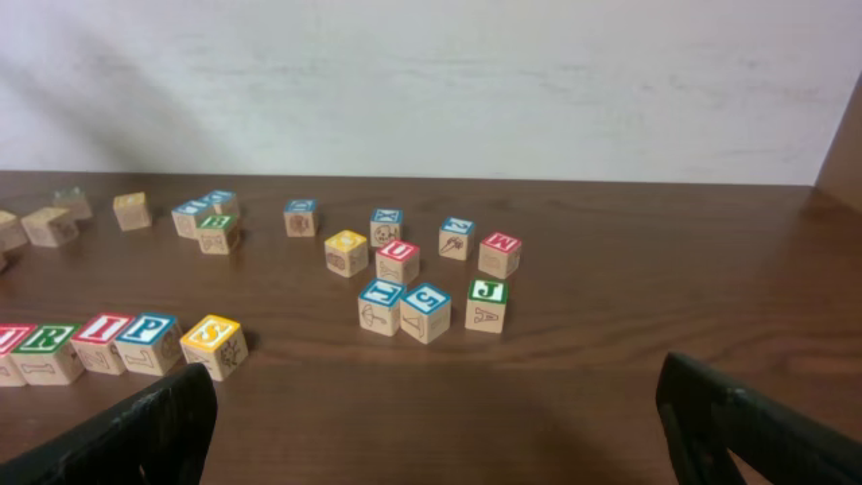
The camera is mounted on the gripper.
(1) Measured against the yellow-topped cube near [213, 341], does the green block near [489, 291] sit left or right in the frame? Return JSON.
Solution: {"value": "right"}
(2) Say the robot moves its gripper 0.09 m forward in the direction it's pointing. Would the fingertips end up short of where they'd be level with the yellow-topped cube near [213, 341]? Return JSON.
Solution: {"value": true}
